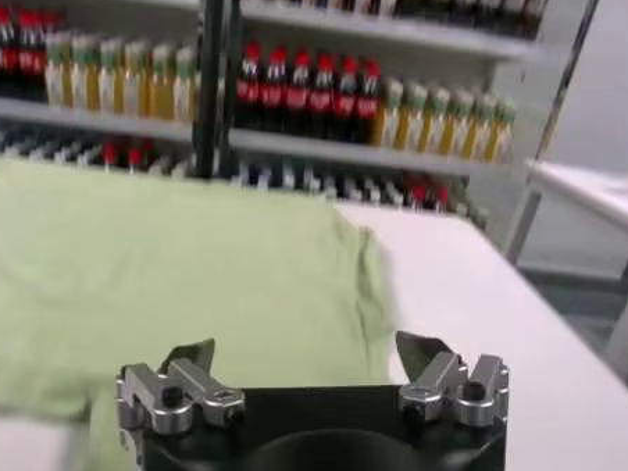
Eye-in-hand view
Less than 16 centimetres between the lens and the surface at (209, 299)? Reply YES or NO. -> NO
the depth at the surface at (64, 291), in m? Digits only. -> 0.33
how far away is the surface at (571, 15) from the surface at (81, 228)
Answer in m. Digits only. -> 1.40
